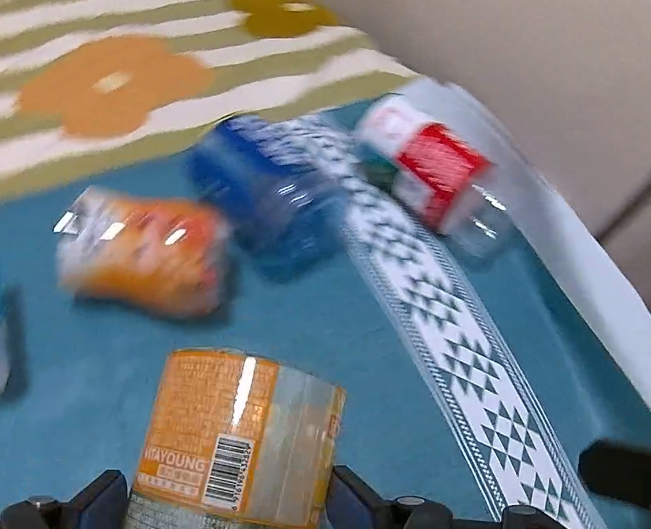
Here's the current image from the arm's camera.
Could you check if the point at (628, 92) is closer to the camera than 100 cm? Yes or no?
yes
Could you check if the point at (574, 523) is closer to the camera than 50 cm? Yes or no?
yes
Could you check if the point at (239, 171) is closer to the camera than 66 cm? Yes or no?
yes
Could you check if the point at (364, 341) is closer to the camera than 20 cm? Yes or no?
no
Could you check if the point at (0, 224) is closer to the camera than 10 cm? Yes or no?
no
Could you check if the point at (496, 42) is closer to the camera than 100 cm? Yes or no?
yes
